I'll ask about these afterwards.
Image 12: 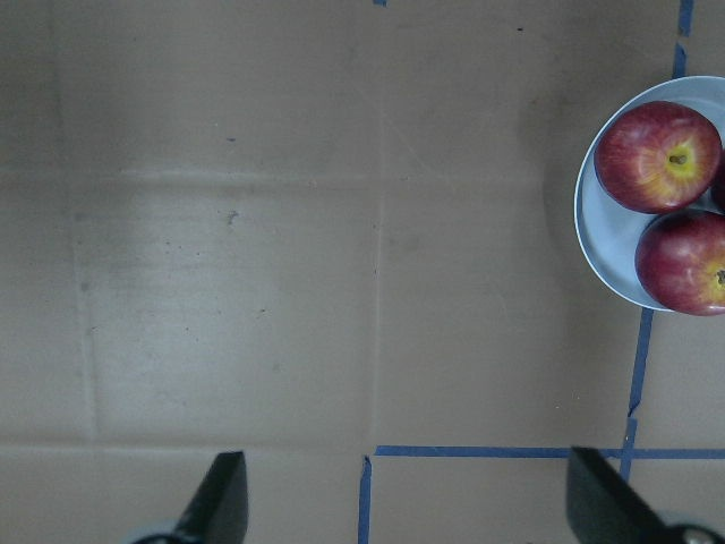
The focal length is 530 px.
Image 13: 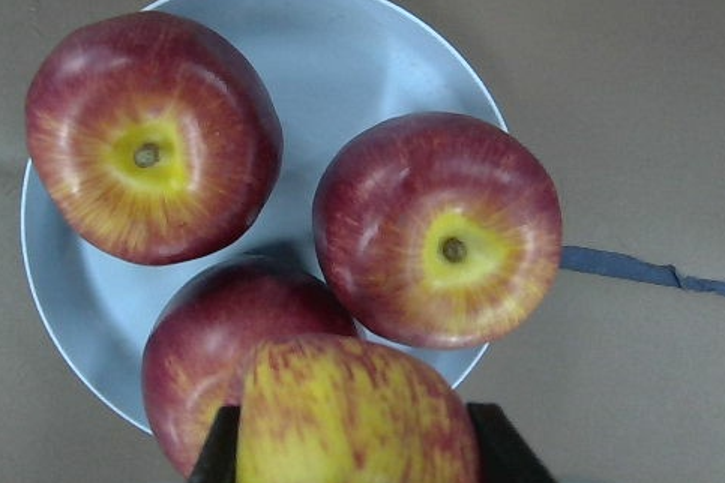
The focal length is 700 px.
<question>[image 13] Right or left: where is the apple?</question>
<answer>left</answer>
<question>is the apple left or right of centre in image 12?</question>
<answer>right</answer>
